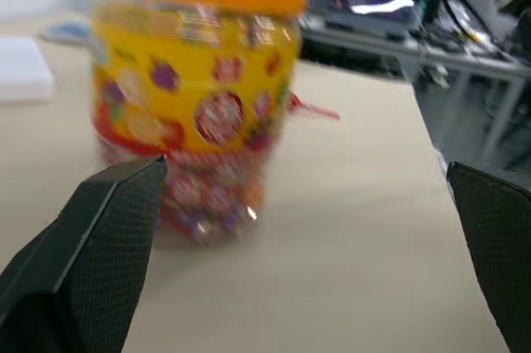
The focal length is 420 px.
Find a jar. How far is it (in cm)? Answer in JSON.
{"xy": [195, 47], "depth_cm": 23.5}
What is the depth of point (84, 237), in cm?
6.3
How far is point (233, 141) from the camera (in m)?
0.267
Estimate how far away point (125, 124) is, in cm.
26.5
